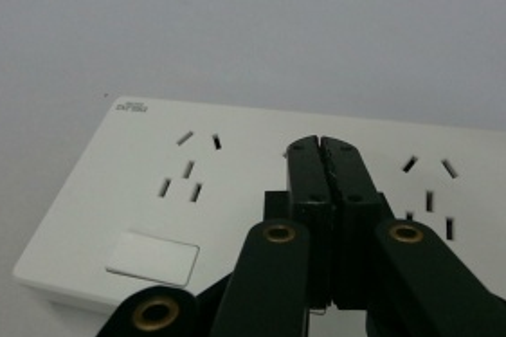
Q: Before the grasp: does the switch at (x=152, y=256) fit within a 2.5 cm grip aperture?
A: Yep
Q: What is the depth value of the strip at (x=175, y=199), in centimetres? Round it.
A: 14 cm or so.
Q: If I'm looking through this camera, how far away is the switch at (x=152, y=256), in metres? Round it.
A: About 0.13 m from the camera.
